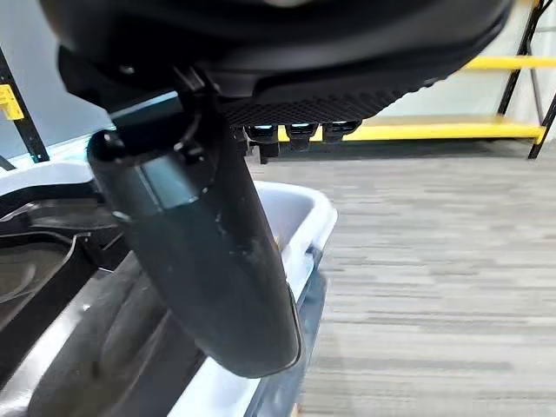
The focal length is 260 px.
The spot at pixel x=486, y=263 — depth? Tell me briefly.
The spot at pixel x=486, y=263 sits about 90.9 cm away.
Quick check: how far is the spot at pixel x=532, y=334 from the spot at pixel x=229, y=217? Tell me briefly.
The distance is about 97.3 cm.
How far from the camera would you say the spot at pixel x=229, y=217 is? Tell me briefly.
Roughly 6.2 cm.
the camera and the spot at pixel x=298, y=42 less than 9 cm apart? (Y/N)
Y
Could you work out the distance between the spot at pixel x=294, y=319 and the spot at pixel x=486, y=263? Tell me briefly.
Approximately 109.8 cm.
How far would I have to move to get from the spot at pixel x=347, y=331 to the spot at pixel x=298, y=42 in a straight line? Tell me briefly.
Somewhere around 77.2 cm.
